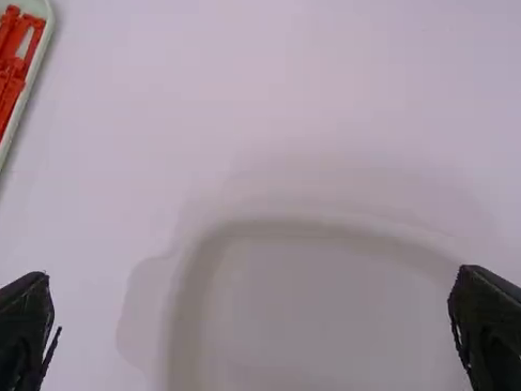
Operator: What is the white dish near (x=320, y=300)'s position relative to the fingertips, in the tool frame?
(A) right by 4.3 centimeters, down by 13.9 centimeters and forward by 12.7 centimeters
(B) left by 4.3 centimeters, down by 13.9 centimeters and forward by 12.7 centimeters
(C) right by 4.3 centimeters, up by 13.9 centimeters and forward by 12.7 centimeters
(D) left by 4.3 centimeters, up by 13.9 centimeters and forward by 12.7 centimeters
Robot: (A) right by 4.3 centimeters, down by 13.9 centimeters and forward by 12.7 centimeters
